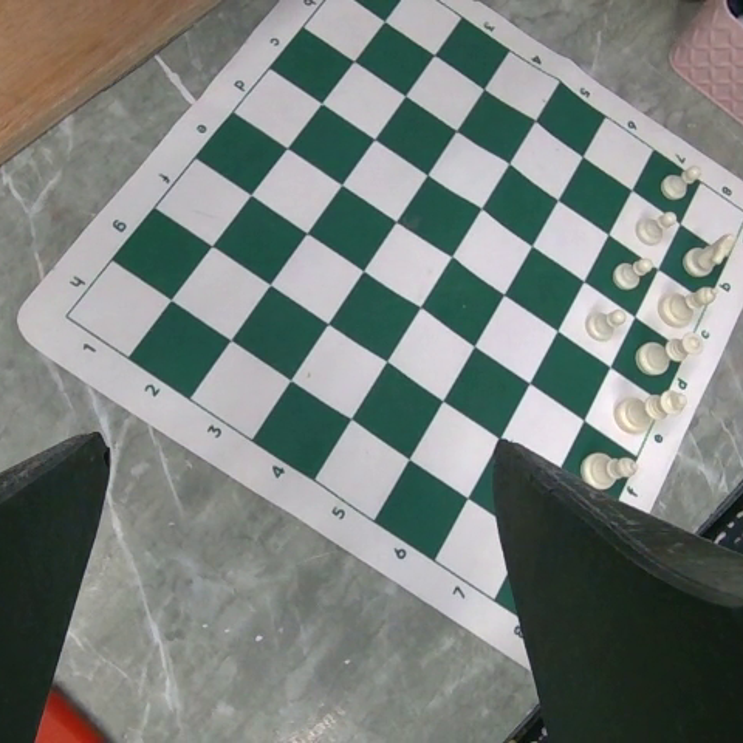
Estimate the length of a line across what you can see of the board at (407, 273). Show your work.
True size ~ 33.4 cm
Edge pixels: (176, 125), (677, 448)
Apparent size = sqrt((677 - 176)**2 + (448 - 125)**2) = 596 px
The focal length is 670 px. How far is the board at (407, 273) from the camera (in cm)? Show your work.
Depth = focal length * true size / apparent size = 670 * 33.4 / 596 = 37.5 cm
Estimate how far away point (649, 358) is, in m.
0.382
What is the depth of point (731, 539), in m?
0.372
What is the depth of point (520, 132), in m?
0.406
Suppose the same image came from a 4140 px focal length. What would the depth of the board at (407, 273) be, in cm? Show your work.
Depth = focal length * true size / apparent size = 4140 * 33.4 / 596 = 232.0 cm
